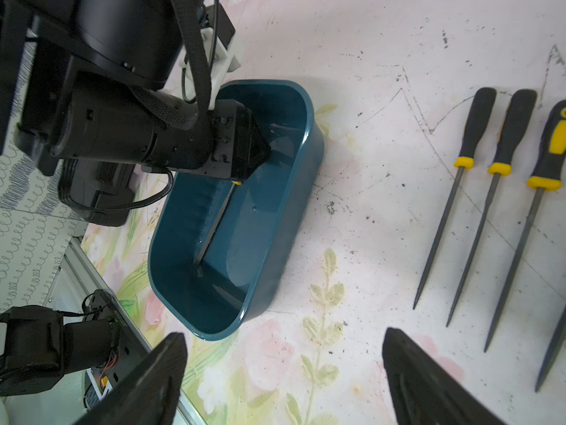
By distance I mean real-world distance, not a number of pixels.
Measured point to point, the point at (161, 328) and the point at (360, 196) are 12.9 inches apart.
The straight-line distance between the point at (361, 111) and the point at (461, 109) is 3.5 inches.
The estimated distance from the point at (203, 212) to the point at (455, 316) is 11.5 inches.
